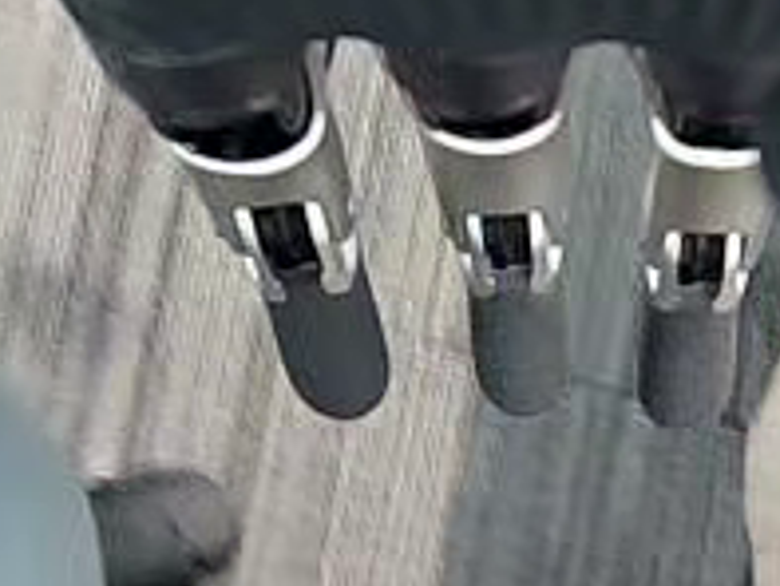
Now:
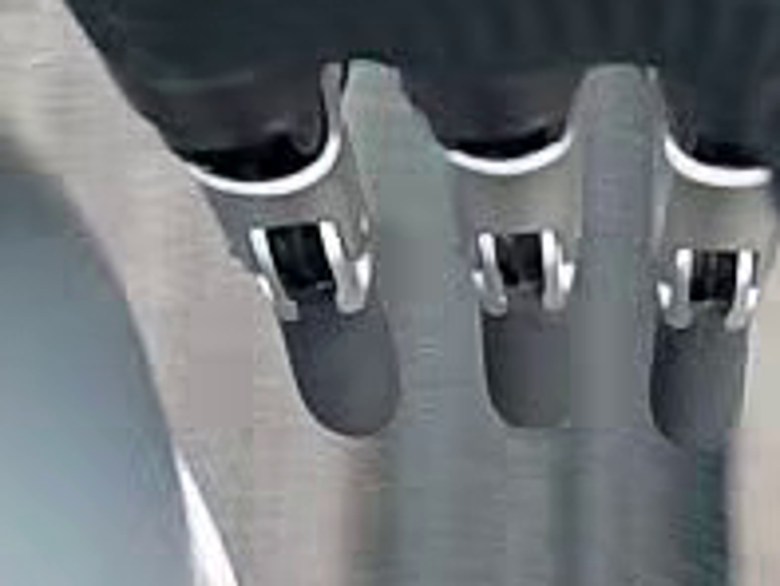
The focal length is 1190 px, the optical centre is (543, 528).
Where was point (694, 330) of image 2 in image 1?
on the gripper
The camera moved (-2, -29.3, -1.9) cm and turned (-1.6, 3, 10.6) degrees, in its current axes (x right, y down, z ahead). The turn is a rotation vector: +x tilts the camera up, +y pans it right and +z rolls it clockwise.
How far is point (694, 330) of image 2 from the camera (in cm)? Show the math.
Same point in image 1: it moves with the camera, so can't triangulate
Depth ≈ 16.9 cm
